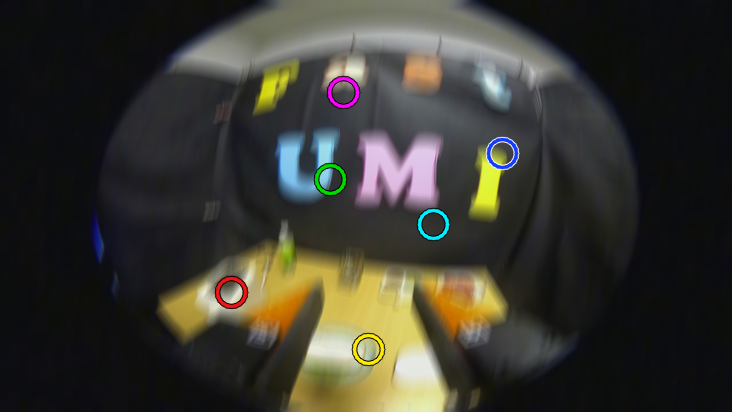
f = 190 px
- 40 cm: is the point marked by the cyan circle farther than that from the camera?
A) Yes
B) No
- A) Yes
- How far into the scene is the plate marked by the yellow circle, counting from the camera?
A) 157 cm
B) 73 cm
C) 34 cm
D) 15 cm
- C) 34 cm
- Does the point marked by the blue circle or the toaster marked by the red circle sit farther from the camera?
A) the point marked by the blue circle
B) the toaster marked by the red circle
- A) the point marked by the blue circle
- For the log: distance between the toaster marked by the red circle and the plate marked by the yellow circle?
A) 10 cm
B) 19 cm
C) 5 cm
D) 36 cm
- D) 36 cm
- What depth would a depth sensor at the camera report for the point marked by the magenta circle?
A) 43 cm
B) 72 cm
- B) 72 cm
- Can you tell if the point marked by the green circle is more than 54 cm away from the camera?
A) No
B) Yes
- B) Yes
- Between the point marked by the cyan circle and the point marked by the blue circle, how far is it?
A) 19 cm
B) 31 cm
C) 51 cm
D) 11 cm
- C) 51 cm
